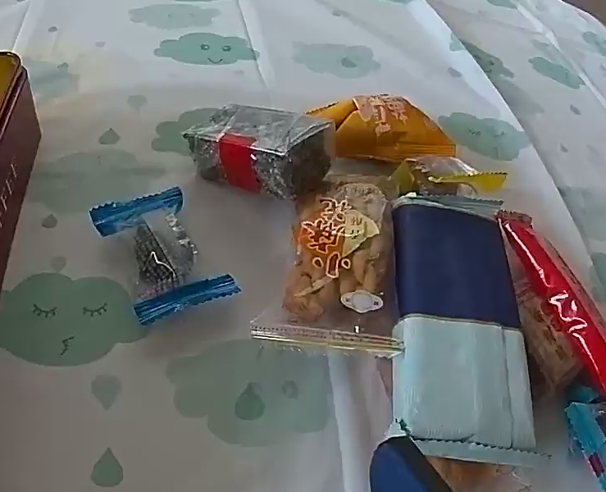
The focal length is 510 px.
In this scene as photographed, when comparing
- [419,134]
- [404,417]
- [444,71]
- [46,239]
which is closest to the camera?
[404,417]

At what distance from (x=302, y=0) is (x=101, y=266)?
0.997 ft

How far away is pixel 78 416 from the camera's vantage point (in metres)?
0.16

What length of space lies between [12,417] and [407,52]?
362mm

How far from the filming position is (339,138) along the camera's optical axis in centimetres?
26.8

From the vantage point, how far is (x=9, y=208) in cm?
19.6

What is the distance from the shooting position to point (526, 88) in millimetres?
391

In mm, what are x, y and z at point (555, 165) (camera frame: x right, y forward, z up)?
(186, 331, 60)

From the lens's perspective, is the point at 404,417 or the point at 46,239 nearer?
the point at 404,417

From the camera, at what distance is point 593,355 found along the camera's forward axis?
0.20 m

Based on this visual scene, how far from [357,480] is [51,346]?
13.0cm

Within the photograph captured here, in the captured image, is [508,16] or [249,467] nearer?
[249,467]

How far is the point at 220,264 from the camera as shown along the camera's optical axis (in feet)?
0.72

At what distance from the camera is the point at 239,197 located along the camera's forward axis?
0.802 feet

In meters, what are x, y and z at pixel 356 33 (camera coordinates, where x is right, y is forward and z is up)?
(0.050, 0.377, 0.166)

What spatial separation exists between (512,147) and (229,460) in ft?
0.90

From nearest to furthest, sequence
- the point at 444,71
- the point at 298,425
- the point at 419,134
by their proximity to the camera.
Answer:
the point at 298,425, the point at 419,134, the point at 444,71

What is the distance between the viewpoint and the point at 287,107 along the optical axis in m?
0.30

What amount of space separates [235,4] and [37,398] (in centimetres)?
33.3

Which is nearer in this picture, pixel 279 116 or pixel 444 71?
pixel 279 116

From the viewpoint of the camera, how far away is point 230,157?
8.89 inches

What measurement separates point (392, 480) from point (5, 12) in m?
0.42

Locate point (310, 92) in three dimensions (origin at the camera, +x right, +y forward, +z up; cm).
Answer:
(0.8, 31.1, 9.6)
